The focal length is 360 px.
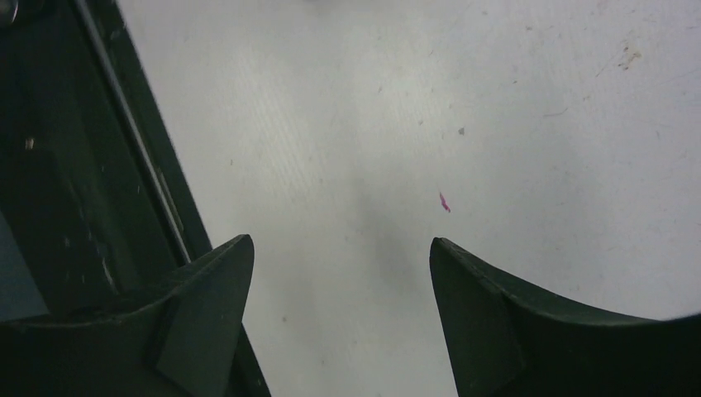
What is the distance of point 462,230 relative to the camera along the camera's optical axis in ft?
0.930

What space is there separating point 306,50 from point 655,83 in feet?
0.839

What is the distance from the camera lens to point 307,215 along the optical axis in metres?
0.292

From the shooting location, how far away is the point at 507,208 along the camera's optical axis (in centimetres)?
27.8

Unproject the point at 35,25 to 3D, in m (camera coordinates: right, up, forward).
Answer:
(-0.249, 0.138, 0.283)

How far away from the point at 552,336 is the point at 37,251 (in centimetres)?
40.4

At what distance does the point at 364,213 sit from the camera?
0.945 ft

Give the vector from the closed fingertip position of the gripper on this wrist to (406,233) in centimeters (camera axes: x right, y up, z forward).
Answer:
(5.0, -1.0, 13.8)

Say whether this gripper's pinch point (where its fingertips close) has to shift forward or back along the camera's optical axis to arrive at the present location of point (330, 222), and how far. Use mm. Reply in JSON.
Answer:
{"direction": "forward", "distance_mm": 142}

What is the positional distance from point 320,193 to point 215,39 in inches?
5.72

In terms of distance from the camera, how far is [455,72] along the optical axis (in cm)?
26.5

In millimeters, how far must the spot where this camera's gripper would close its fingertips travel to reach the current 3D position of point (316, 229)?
146

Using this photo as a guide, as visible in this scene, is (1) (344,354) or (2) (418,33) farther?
(1) (344,354)

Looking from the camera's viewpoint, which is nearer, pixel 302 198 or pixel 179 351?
pixel 179 351

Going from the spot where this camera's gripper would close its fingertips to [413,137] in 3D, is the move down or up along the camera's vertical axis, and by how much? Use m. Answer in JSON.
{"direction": "up", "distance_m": 0.065}

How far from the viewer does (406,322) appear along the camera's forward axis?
30.0cm

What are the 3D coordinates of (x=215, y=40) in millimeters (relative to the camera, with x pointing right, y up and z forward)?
(-103, 122, 277)

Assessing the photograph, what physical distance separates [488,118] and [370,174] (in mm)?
98

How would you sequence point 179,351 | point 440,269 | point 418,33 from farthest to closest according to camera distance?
point 418,33 > point 440,269 > point 179,351

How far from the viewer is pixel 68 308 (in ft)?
1.062

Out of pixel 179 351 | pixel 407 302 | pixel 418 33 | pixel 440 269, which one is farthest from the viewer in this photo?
pixel 407 302

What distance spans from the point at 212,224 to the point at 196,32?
15.3 centimetres

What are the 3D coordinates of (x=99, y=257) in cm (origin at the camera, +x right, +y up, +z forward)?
(-21.8, -5.2, 31.2)

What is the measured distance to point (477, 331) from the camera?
0.096 meters

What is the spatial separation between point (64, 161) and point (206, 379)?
0.296m

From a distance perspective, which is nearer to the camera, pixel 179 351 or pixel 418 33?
pixel 179 351

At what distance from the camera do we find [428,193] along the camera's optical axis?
0.281 meters
